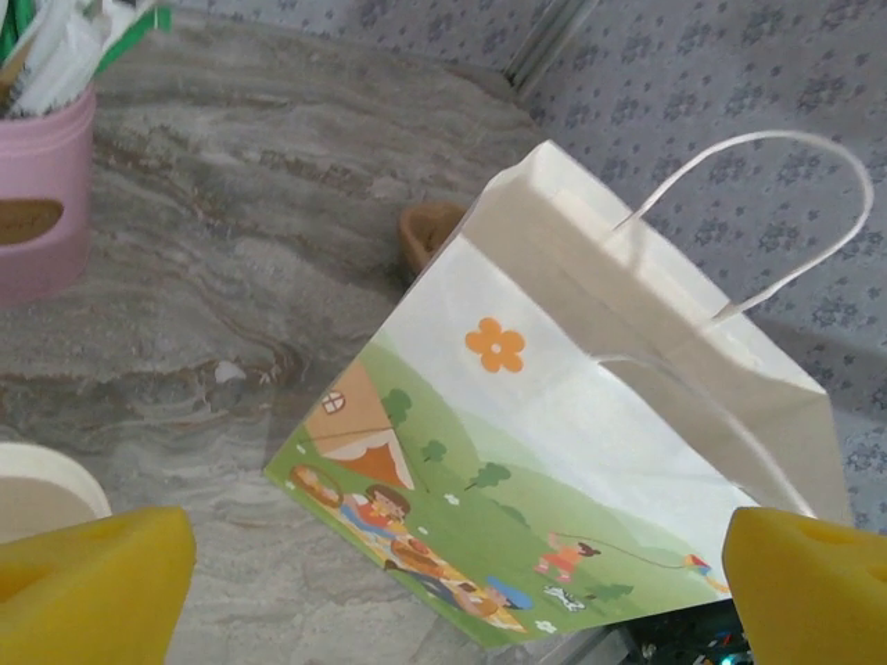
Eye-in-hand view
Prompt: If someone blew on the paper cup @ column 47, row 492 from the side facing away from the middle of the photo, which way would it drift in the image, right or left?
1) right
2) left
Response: 1

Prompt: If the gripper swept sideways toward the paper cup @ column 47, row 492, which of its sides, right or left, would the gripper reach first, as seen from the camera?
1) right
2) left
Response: 1

